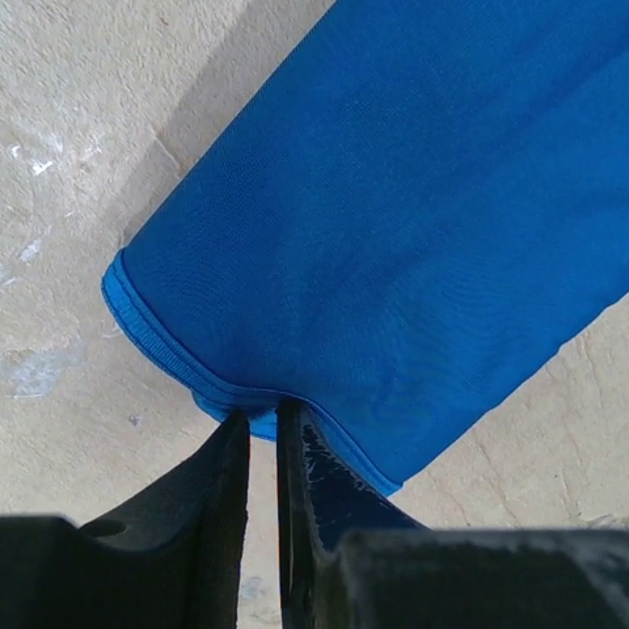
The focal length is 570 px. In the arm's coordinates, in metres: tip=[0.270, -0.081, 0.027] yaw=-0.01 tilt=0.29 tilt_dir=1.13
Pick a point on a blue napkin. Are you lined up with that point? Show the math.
Blue napkin: pixel (484, 150)
Spot straight below the gripper: (266, 371)
Gap right in the picture ≈ 0.043 m
Gap up in the picture ≈ 0.069 m
Picture right, in the arm's axes = (cos(yaw), sin(yaw)) = (cos(-0.01), sin(-0.01)) = (1.000, -0.010)
Picture up, in the arm's axes = (-sin(yaw), cos(yaw)) = (0.010, 1.000)
Move = gap right * picture right + gap up * picture up = 0.043 * (1.000, -0.010) + 0.069 * (0.010, 1.000) = (0.044, 0.069) m
Target = tip + move = (0.270, -0.081) + (0.044, 0.069) = (0.314, -0.012) m
Distance to move = sqrt(0.044^2 + 0.069^2) = 0.082 m
Lined up (within 0.02 m)? 0.082 >= 0.02, so no
